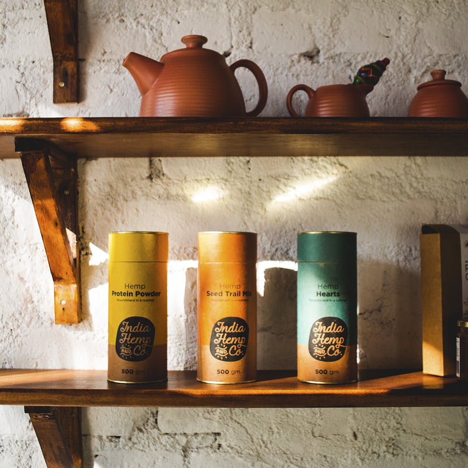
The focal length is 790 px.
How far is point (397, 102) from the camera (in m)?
1.312
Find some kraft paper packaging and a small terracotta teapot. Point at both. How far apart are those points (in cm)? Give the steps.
Kraft paper packaging: pixel (138, 307), depth ≈ 116.3 cm
Small terracotta teapot: pixel (193, 83), depth ≈ 114.3 cm
Offset across the image ≈ 33.7 cm
Depth offset = 116.3 − 114.3 = 2.0 cm
Straight-line distance = √(offset across the image² + depth offset²) = √(33.7² + 2.0²) = 33.8 cm
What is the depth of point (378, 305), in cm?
130.9
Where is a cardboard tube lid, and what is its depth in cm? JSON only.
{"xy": [227, 246], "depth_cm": 115.4}
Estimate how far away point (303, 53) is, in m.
1.318
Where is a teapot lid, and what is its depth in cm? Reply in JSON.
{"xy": [191, 47], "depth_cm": 117.8}
